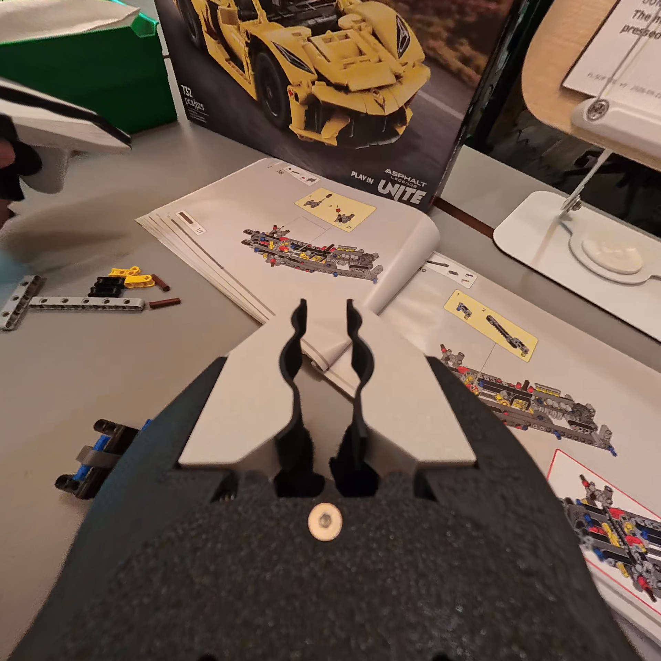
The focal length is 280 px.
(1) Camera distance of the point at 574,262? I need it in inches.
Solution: The depth of the point at 574,262 is 12.3 inches.
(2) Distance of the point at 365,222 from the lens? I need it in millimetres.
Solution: Along the camera's viewing axis, the point at 365,222 is 296 millimetres out.
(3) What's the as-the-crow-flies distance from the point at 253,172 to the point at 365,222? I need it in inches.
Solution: Taking depth into account, the point at 253,172 and the point at 365,222 are 6.9 inches apart.
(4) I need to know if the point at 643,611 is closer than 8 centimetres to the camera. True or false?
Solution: false
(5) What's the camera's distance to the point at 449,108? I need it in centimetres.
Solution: The camera sees the point at 449,108 at a depth of 24.9 centimetres.
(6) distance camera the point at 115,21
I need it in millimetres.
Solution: In this image, the depth of the point at 115,21 is roughly 316 millimetres.
